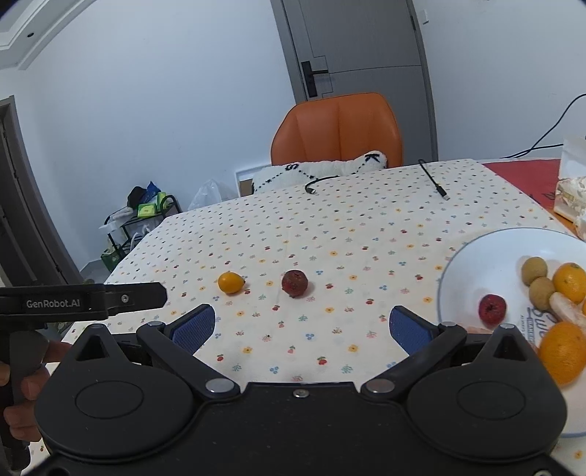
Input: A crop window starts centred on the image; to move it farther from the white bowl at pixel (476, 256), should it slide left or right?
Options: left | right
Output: left
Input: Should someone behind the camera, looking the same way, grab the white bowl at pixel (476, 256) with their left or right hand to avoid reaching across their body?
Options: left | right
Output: right
